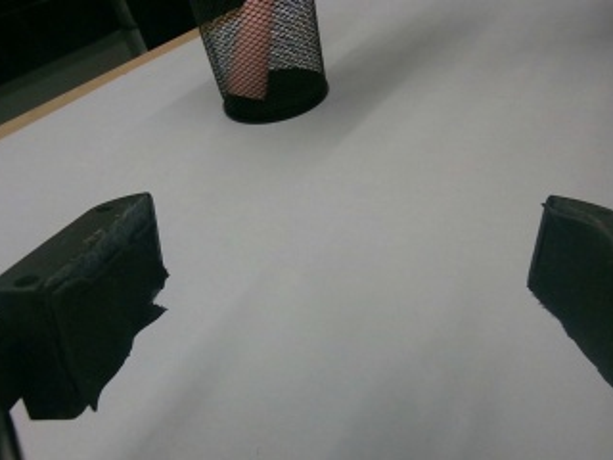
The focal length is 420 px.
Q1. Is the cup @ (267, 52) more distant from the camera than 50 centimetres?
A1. no

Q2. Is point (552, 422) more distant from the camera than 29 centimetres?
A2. no

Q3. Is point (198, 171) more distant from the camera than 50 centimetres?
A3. no

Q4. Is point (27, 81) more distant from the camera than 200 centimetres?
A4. no

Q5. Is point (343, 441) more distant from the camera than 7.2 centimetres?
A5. yes

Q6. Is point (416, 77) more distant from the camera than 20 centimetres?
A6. yes

